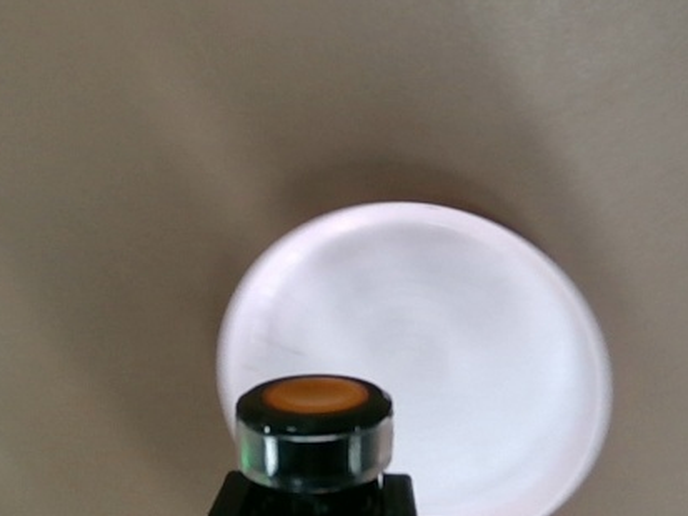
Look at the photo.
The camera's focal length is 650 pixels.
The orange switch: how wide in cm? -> 3.4
